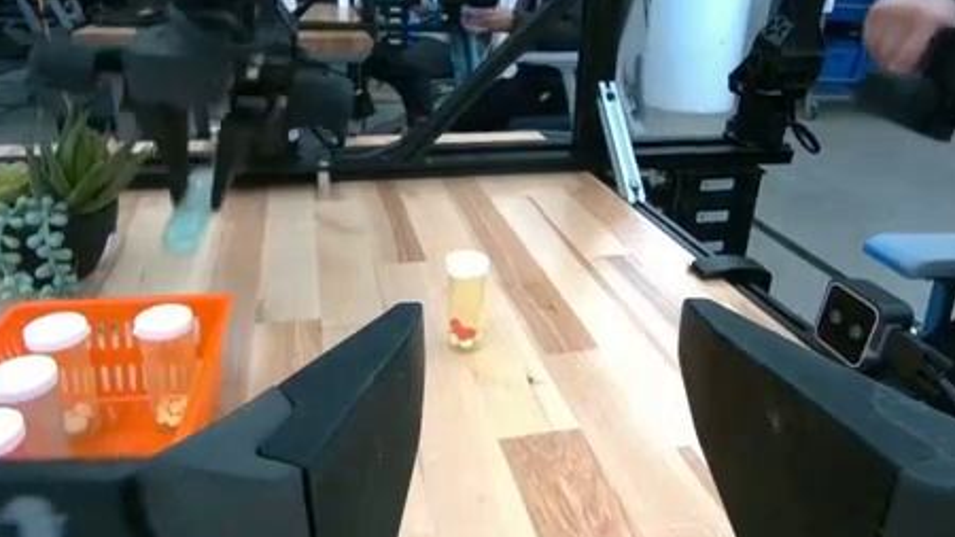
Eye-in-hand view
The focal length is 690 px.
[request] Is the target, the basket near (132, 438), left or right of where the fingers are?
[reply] left
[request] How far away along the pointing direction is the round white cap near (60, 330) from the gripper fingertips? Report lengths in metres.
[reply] about 0.194 metres
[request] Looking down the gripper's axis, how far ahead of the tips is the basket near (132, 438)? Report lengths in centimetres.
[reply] about 19.3 centimetres
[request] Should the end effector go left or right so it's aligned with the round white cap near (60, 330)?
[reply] left
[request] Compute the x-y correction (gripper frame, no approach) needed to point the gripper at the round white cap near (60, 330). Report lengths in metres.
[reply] 0.222 metres to the left, then 0.111 metres down
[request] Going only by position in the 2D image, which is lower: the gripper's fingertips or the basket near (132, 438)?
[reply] the basket near (132, 438)
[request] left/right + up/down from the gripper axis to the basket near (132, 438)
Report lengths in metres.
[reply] 0.198 metres to the left, then 0.173 metres down
